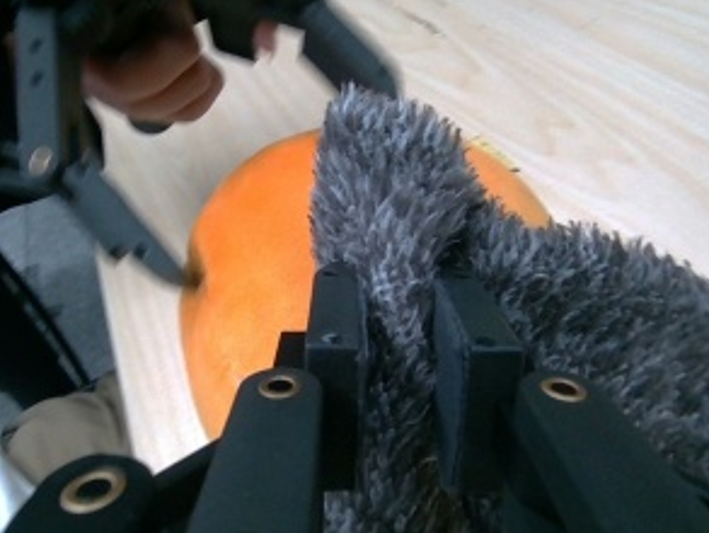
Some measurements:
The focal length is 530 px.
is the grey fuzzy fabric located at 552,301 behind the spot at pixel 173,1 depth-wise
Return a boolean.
false
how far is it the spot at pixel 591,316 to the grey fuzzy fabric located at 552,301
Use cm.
~0.7 cm
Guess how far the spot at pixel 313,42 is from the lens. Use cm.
~16.2 cm
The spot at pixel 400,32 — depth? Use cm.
~37.5 cm
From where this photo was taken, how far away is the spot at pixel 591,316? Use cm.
~9.5 cm
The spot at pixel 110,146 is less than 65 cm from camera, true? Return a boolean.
true
